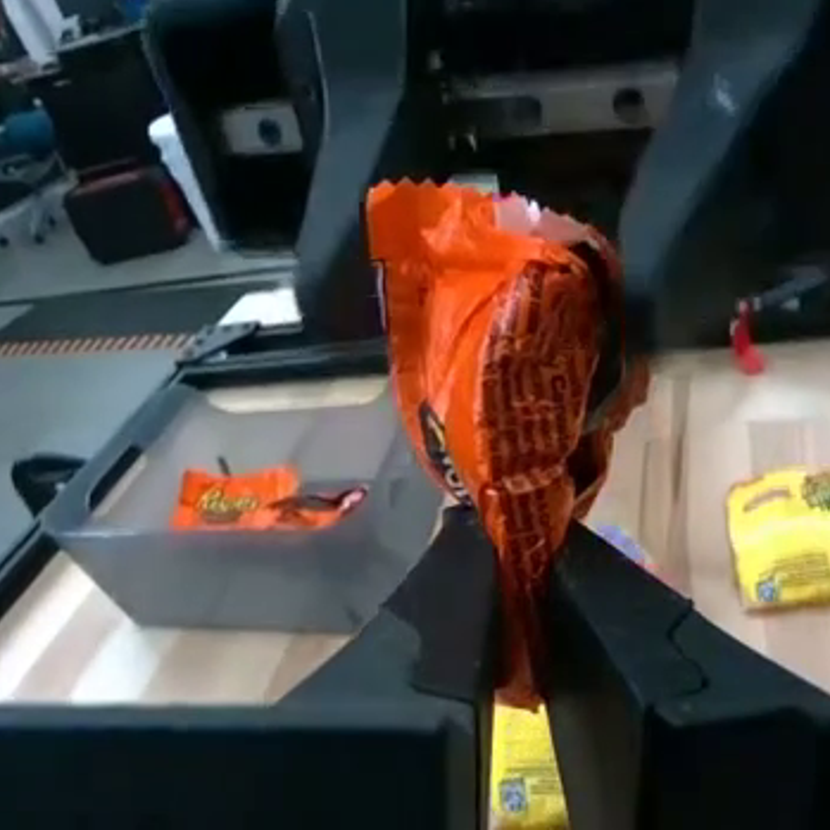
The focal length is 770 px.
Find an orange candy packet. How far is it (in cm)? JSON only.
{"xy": [517, 374], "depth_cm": 8.4}
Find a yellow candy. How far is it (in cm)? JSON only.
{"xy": [819, 552], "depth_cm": 34.7}
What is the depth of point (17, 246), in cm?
471.3
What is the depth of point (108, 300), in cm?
357.2
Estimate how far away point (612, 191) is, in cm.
16.4
